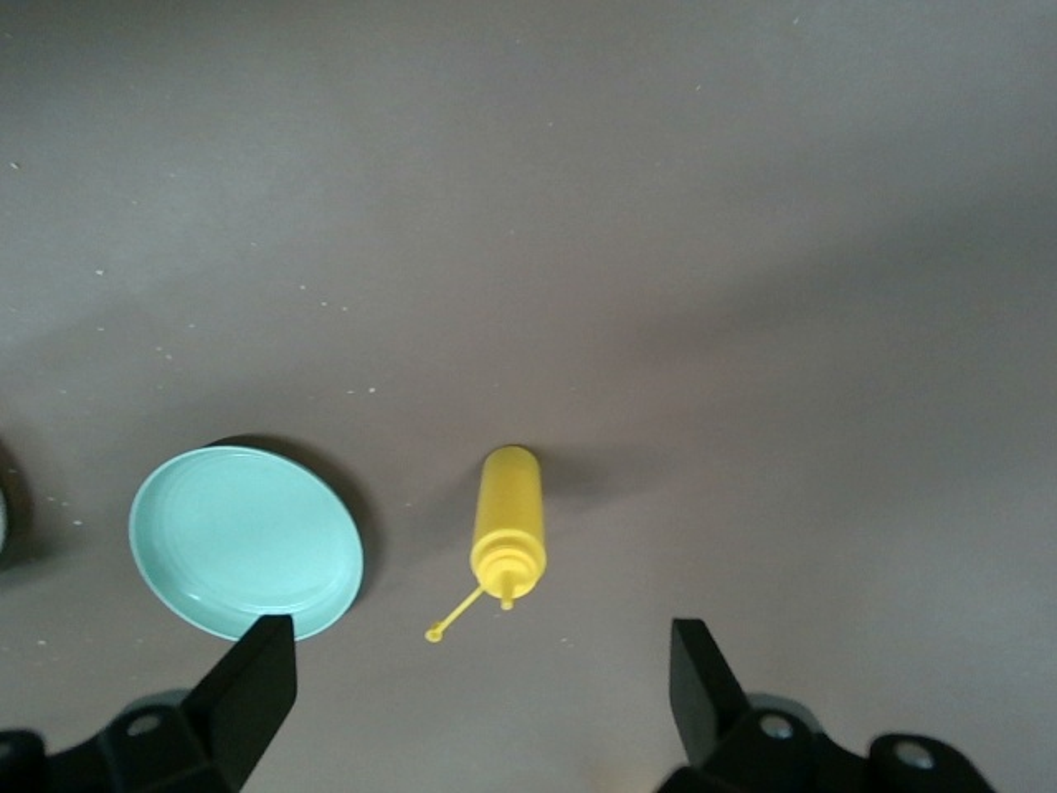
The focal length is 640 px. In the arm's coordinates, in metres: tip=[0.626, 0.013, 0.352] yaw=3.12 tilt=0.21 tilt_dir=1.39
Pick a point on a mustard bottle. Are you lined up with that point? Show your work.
Mustard bottle: pixel (507, 526)
Spot straight below the gripper: (528, 330)
Gap right in the image ~ -0.011 m
Gap up in the image ~ -0.101 m
Image right, in the arm's axes = (cos(yaw), sin(yaw)) = (cos(3.12), sin(3.12)) = (-1.000, 0.022)
Image up, in the arm's axes = (-sin(yaw), cos(yaw)) = (-0.022, -1.000)
Move = gap right * image right + gap up * image up = -0.011 * (-1.000, 0.022) + (-0.101) * (-0.022, -1.000) = (0.013, 0.101) m
Target = tip + move = (0.626, 0.013) + (0.013, 0.101) = (0.639, 0.114) m
Length of the move = sqrt(0.013**2 + 0.101**2) = 0.102 m
Lined up (within 0.02 m)? 0.102 >= 0.02, so no
